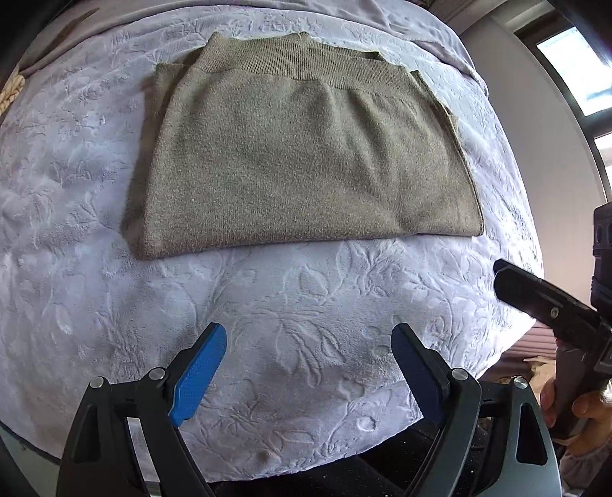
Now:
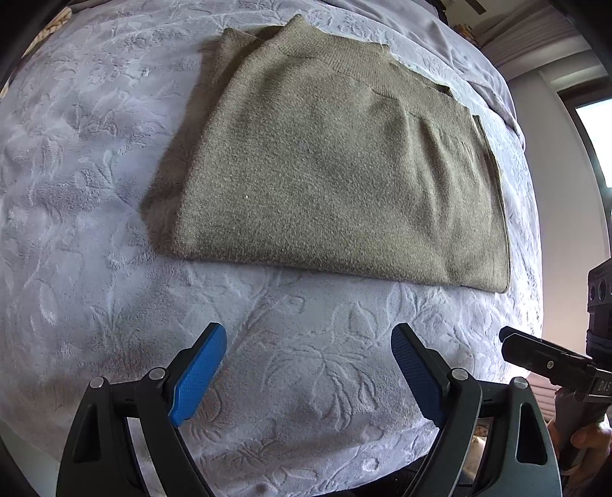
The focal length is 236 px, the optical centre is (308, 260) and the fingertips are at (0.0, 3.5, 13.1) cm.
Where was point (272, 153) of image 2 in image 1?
[207, 160]
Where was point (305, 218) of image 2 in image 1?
[242, 204]
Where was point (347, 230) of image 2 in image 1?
[280, 205]
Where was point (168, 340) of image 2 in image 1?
[155, 323]
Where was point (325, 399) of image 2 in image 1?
[290, 356]
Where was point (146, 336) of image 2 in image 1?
[138, 323]
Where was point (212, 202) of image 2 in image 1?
[167, 210]
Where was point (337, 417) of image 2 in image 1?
[306, 372]
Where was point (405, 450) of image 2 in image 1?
[402, 406]
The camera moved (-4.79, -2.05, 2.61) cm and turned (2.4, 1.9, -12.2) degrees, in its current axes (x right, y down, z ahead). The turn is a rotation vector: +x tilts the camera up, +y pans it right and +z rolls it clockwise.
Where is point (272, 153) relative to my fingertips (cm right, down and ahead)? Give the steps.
In image 1: (207, 160)
Lens distortion: too large to triangulate
Depth by eye ≈ 15.1 cm
Right of the camera ≈ -2.5 cm
Down from the camera ≈ -7.4 cm
From the fingertips = (right, down, depth) - fingertips = (-2.5, -7.4, 15.1) - (0.0, 3.5, 13.1) = (-2.5, -10.9, 2.0) cm
Between the fingers? no
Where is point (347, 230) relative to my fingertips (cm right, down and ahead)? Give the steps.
In image 1: (280, 205)
Lens distortion: small
Without the rotation = (280, 205) rotated by (-2.4, -1.9, 12.2) degrees = (284, 210)
Disparity in x = 284 - 347 = -63 px
Pixels from centre = 284 - 308 = -24 px
Depth = (focal length · move right - pixels from centre · move ahead) / disparity = (236 · (-4.79) - (-24) · 2.61) / (-63) = (-1130.44 - (-62.64)) / (-63) = -1067.8 / (-63) = 16.9 cm
Right of the camera = (x - centre x) · depth / focal length = (347 - 308) · 16.9 / 236 = 2.8 cm
Down from the camera = (y - centre y) · depth / focal length = (230 - 260) · 16.9 / 236 = -2.1 cm
From the fingertips = (right, down, depth) - fingertips = (2.8, -2.1, 16.9) - (0.0, 3.5, 13.1) = (2.8, -5.6, 3.8) cm
Between the fingers? no
